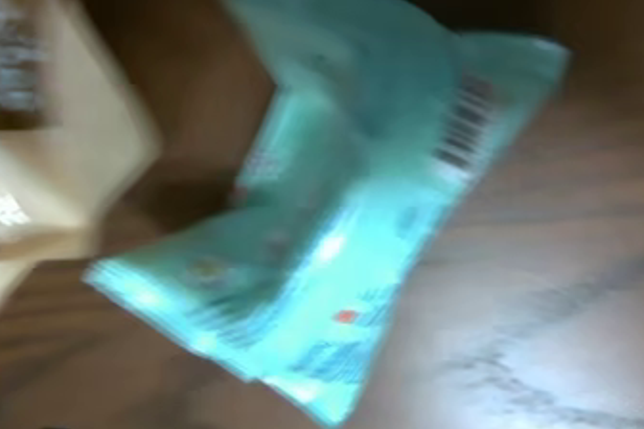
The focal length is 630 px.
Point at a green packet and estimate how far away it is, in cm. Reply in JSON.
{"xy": [411, 98], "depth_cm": 14.1}
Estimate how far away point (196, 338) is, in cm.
16.5
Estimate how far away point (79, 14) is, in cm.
18.6
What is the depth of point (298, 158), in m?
0.17
